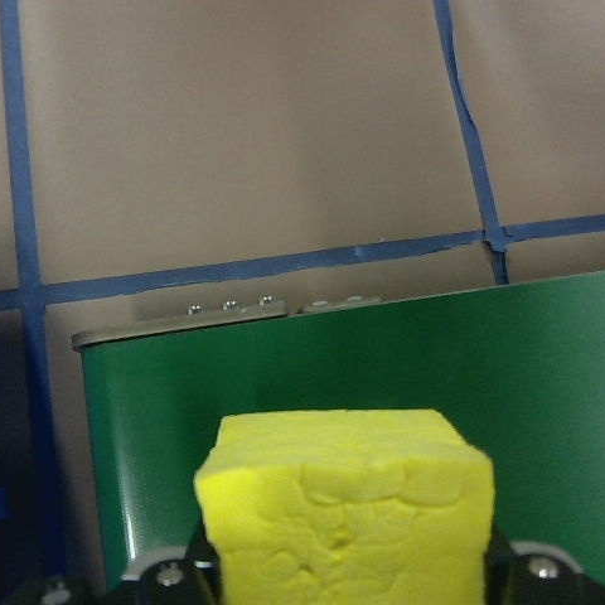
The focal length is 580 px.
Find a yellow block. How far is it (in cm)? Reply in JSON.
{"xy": [339, 507], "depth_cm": 12.5}
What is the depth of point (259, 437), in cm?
14.4
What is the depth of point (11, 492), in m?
0.260
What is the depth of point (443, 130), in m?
0.325
